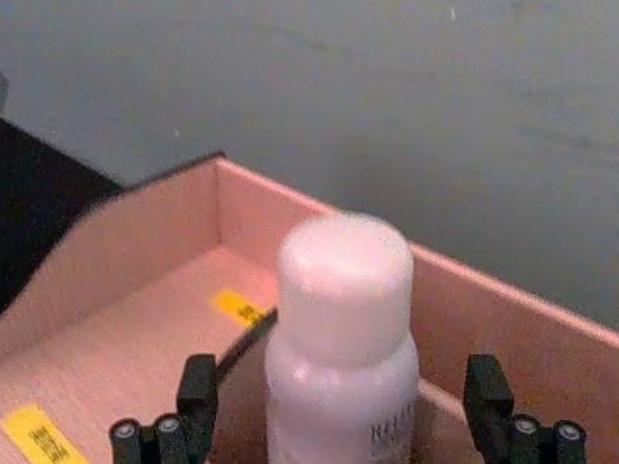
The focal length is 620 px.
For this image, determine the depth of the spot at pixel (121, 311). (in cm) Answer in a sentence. I'd say 30.3 centimeters.
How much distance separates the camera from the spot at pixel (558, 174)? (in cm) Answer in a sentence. It's 29.9 centimeters away.
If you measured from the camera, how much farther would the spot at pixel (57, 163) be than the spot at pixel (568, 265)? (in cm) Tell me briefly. By about 30.7 centimeters.
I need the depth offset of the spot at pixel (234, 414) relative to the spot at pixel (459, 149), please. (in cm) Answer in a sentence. That's about -10.5 centimeters.
